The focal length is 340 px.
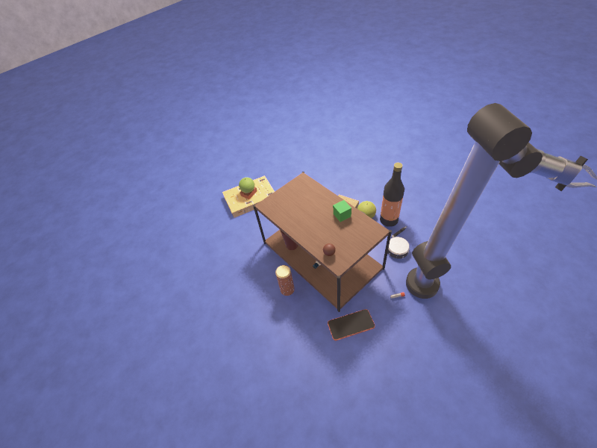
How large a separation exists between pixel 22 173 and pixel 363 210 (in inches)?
73.65

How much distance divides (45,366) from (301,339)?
2.924 feet

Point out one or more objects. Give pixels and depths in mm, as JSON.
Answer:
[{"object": "can", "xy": [398, 248], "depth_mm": 1309}, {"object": "book", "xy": [243, 203], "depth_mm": 1537}, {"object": "phone", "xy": [351, 325], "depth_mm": 1163}]

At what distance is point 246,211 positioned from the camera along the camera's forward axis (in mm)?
1542

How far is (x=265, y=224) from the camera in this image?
1494mm

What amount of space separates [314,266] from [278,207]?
262 millimetres

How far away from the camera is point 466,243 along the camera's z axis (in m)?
1.336

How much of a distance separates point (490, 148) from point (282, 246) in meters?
0.854

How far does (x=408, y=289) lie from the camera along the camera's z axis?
4.016 feet

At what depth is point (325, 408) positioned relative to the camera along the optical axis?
3.335 ft

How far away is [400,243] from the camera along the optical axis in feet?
4.342

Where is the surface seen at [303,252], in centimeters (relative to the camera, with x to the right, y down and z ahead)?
(1.9, 11.4, 135.9)

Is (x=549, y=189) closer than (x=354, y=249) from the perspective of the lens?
No

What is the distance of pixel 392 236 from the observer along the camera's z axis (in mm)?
1375

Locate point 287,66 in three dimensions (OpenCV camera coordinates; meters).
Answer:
(-0.075, -1.095, 2.388)

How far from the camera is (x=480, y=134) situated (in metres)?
0.743

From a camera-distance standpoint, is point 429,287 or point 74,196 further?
point 74,196

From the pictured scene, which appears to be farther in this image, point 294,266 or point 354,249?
point 294,266
